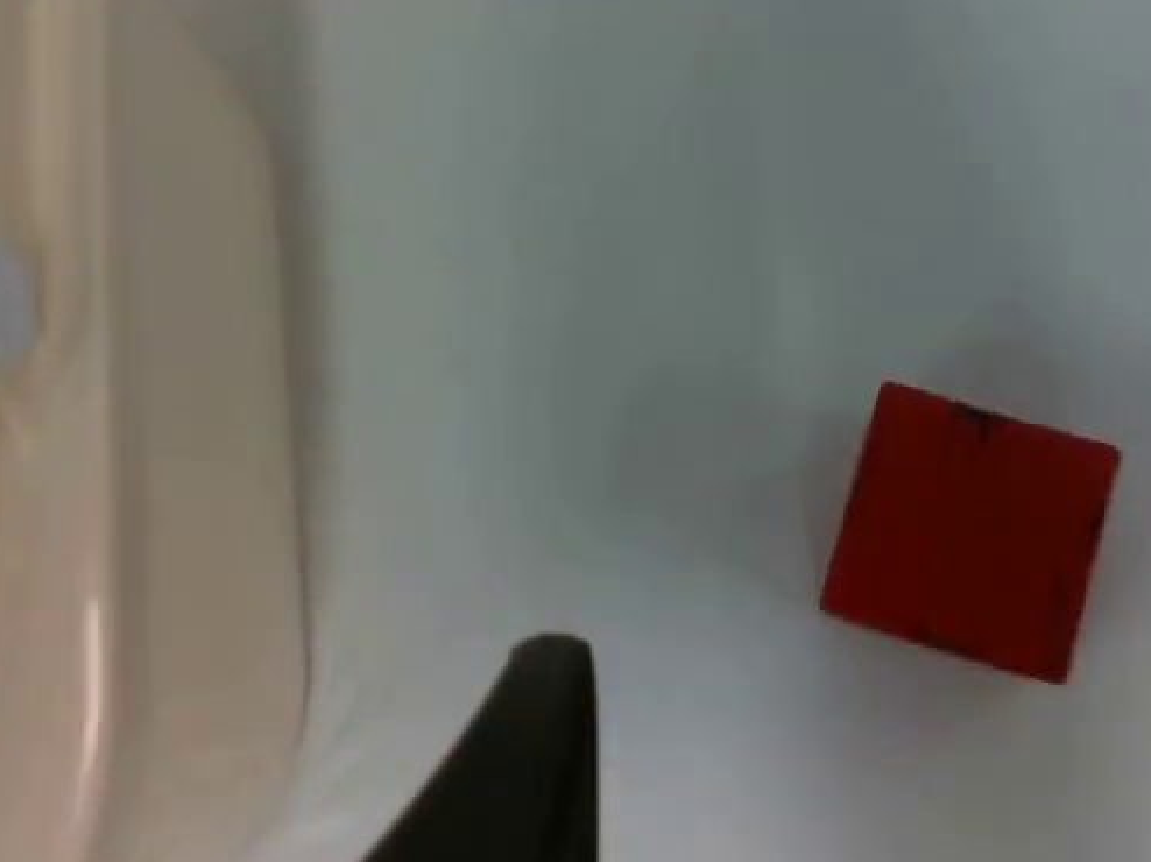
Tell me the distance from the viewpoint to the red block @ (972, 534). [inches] 11.1 inches.
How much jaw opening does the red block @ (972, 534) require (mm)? 48 millimeters.
